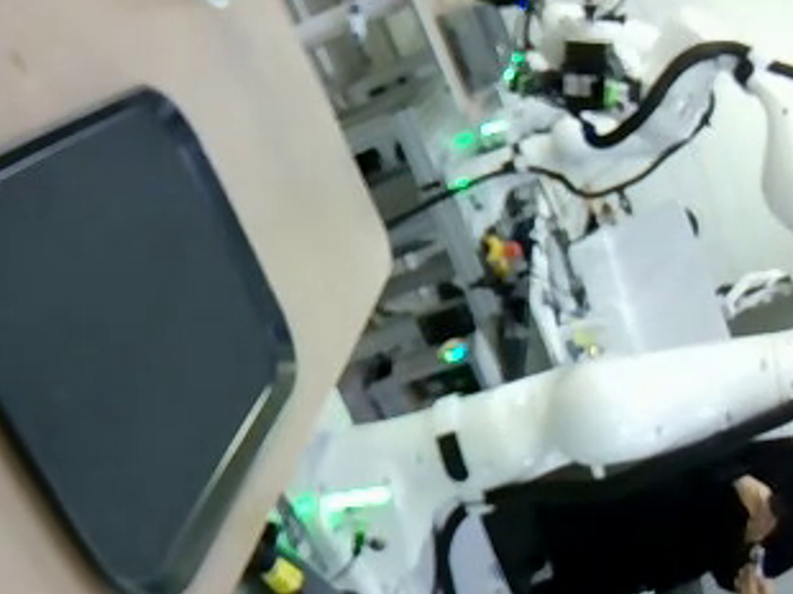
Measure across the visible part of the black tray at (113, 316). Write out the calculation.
Actual size ≈ 26.4 cm
Edges: (26, 141), (219, 528)
Size in pixels = √((219 − 26)² + (528 − 141)²) = 432 px
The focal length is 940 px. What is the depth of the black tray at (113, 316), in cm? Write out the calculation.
Depth = focal length × actual size ÷ size in pixels = 940 × 26.4 ÷ 432 = 57.4 cm
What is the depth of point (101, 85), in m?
0.64
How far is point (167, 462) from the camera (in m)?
0.57
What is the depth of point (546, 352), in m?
2.41
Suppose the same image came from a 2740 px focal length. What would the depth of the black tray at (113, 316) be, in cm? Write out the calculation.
Depth = focal length × actual size ÷ size in pixels = 2740 × 26.4 ÷ 432 = 167.4 cm
